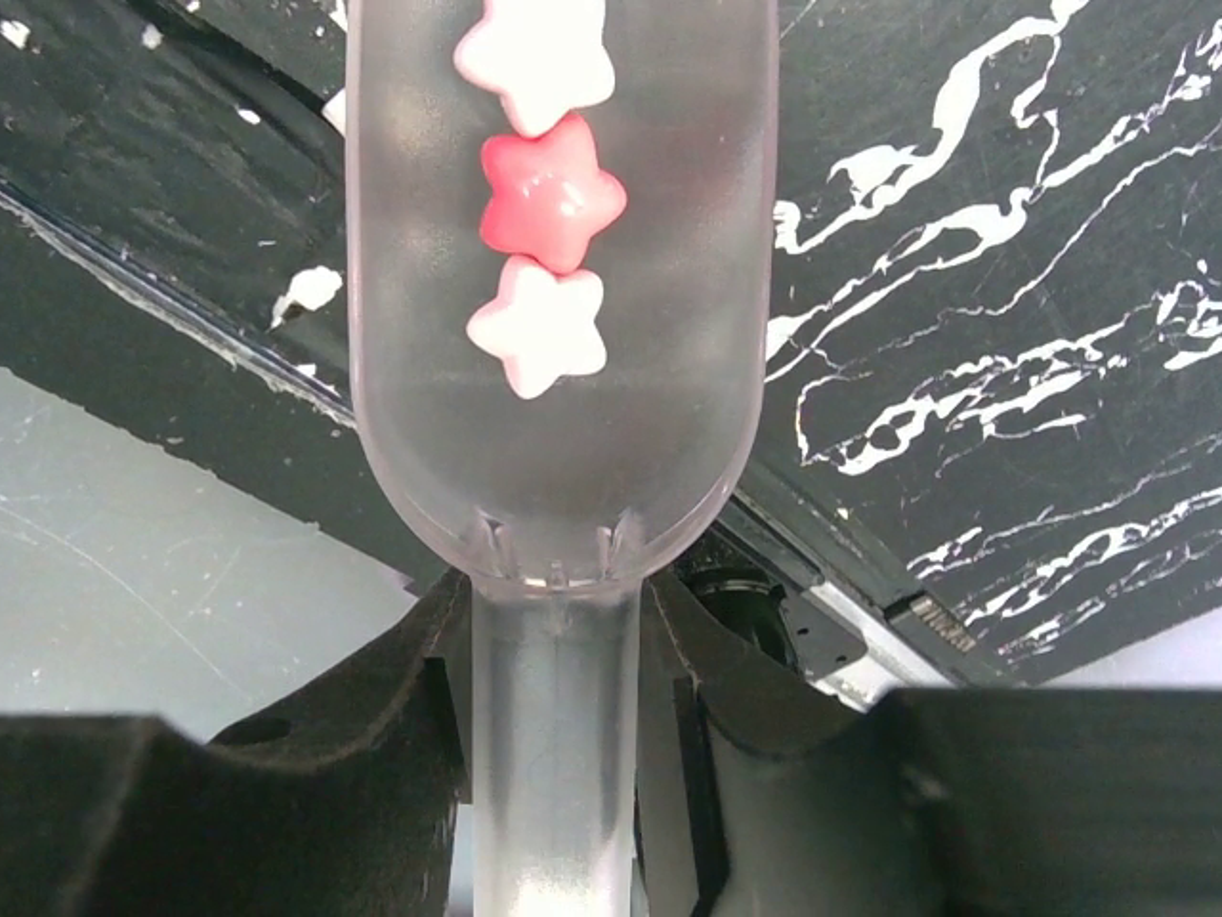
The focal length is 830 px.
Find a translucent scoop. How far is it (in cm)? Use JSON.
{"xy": [560, 478], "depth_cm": 11.4}
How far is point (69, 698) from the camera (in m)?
0.384
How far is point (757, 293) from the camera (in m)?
0.117
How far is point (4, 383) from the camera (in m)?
0.255
